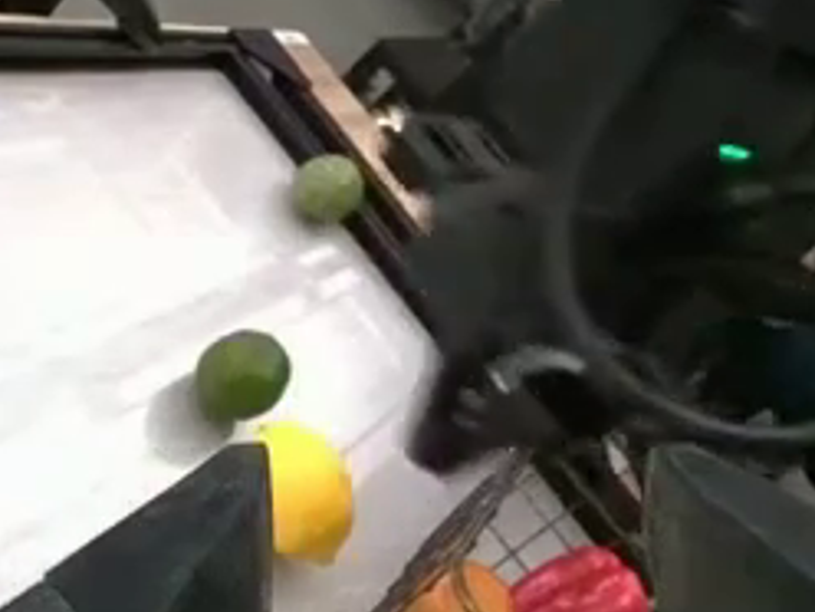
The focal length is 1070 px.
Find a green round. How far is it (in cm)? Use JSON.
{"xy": [244, 370], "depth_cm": 53.7}
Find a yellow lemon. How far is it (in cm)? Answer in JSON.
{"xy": [310, 482], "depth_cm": 50.4}
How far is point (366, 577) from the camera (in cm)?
56.4
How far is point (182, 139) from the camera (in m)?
0.71
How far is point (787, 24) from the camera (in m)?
0.25
